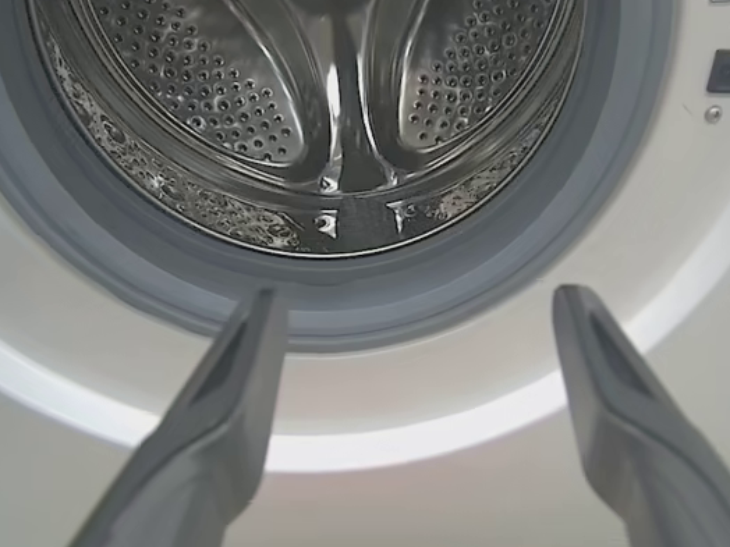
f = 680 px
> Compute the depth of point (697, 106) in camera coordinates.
32.1 centimetres
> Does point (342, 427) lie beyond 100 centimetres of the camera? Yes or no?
No
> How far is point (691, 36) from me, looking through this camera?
30.6 centimetres
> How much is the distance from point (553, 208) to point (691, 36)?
10.9 centimetres
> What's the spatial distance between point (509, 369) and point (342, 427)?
11.3 centimetres
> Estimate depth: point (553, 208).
36.1 centimetres
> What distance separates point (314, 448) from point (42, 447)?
16.2 centimetres
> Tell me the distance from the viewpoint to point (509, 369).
42.0 centimetres
